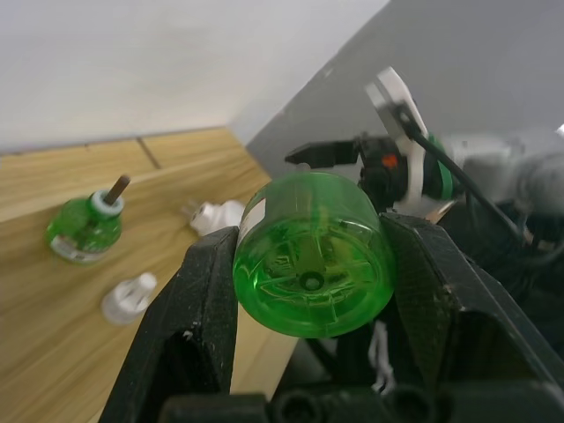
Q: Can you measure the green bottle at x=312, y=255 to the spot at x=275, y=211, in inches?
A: 0.6
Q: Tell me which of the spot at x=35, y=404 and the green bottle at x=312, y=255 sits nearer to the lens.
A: green bottle at x=312, y=255
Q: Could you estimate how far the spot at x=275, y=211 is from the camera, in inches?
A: 3.7
